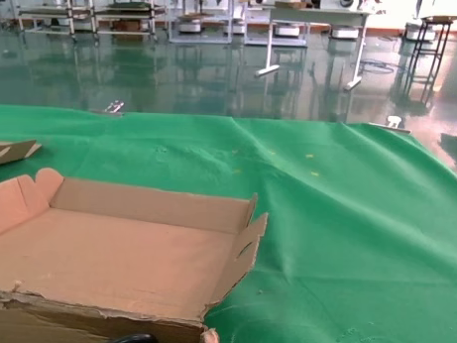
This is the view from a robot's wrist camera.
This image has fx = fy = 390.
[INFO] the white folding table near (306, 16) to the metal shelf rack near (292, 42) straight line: 58.2 in
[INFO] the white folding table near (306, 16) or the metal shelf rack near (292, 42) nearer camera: the white folding table
